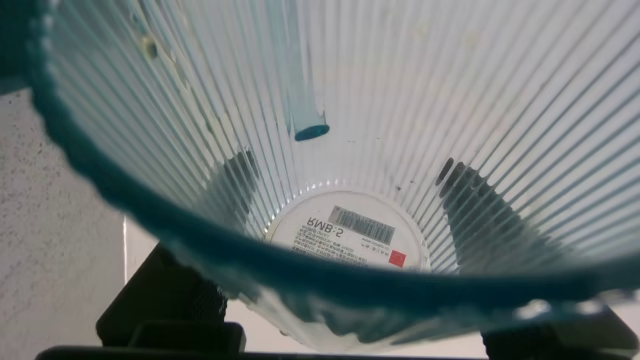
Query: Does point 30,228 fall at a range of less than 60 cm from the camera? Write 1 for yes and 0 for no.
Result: 1
